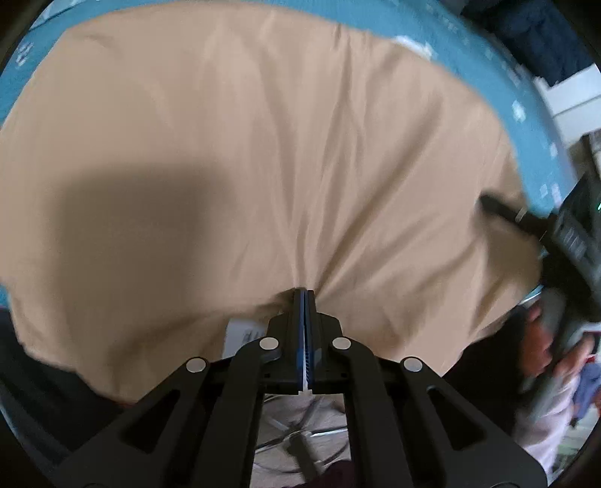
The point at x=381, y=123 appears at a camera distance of 13.0 cm.
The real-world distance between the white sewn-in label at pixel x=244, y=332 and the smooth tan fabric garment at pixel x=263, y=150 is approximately 9.6 cm.
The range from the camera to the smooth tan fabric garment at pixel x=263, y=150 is 11.9 cm.
